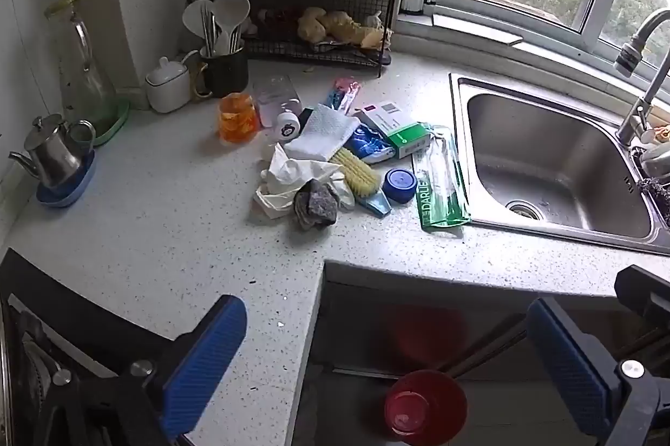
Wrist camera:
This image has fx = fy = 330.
Query: To slide the grey wad toward the green Darlie toothpaste pack, which way do I push it, left or right, from the camera's view?
Result: Right
Query: Turned upside down by a half turn, would the image show the steel sink located at (558, 162) in its left half?
Result: Yes
Query: If the green Darlie toothpaste pack were pushed directly toward the centre of the photo, which way would it move in the image, left or right?
Result: Left
Query: If the orange jar and the blue lid traded places in a tray, with the blue lid moving to where the orange jar is, which way in the image would the blue lid move, left or right?
Result: Left
